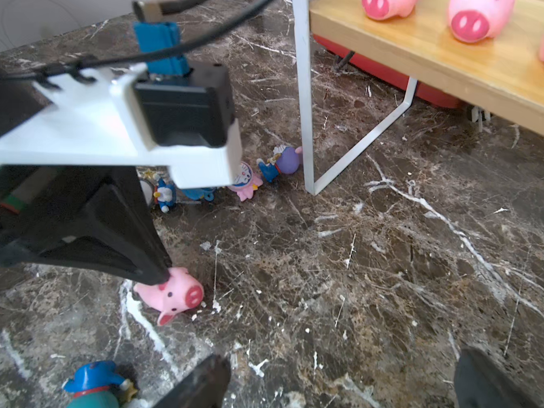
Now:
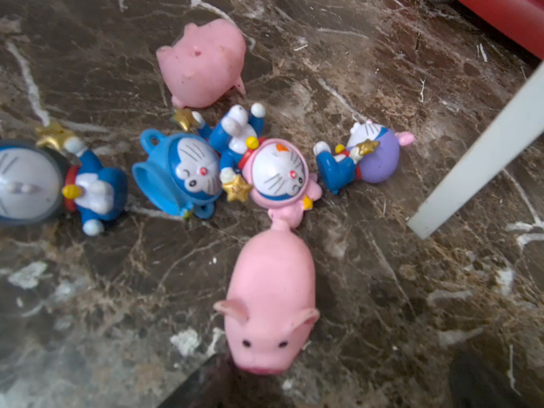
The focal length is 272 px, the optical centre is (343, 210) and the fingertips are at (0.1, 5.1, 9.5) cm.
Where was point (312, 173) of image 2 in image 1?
[255, 173]
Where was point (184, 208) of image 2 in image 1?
[200, 197]
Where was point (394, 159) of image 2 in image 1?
[297, 159]
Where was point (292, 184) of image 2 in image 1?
[244, 178]
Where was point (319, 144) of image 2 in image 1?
[257, 160]
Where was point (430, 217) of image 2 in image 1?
[319, 185]
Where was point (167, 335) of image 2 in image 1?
[198, 245]
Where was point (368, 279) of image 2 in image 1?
[285, 215]
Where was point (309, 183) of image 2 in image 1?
[254, 177]
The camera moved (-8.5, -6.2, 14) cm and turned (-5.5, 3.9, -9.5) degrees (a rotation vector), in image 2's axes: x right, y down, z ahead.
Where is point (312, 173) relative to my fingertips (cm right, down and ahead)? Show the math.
Same point in image 1: (255, 173)
Lens distortion: small
With the camera's turn undone = (255, 173) rotated by (5.5, -3.9, 9.5) degrees = (242, 128)
Disparity in x = 242 - 312 = -70 px
Pixels from centre = 242 - 343 = -101 px
Depth = (focal length * move right - pixels from centre * move ahead) / disparity = (272 * (-8.5) - (-101) * 14) / (-70) = (-2312 - (-1414)) / (-70) = -898 / (-70) = 12.8 cm
Right of the camera ~ -1.5 cm
Down from the camera ~ -1.6 cm
From the fingertips = (right, down, depth) - fingertips = (-1.5, -1.6, 12.8) - (0.1, 5.1, 9.5) = (-1.6, -6.7, 3.3) cm
Between the fingers? no
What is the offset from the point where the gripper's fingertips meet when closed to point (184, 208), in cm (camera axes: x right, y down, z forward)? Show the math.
Same point in image 1: (200, 197)
Lens distortion: small
With the camera's turn undone = (200, 197) rotated by (5.5, -3.9, 9.5) degrees = (180, 143)
Disparity in y = 143 - 208 = -65 px
Pixels from centre = 143 - 210 = -67 px
Depth = (focal length * move down - pixels from centre * move ahead) / disparity = (272 * (-6.2) - (-67) * 14) / (-65) = (-1686.4 - (-938)) / (-65) = -748.4 / (-65) = 11.5 cm
Right of the camera = (x - centre x) * depth / focal length = (184 - 343) * 11.5 / 272 = -6.7 cm
Down from the camera = (y - centre y) * depth / focal length = (208 - 210) * 11.5 / 272 = -0.1 cm
From the fingertips = (right, down, depth) - fingertips = (-6.7, -0.1, 11.5) - (0.1, 5.1, 9.5) = (-6.8, -5.2, 2.0) cm
Between the fingers? no
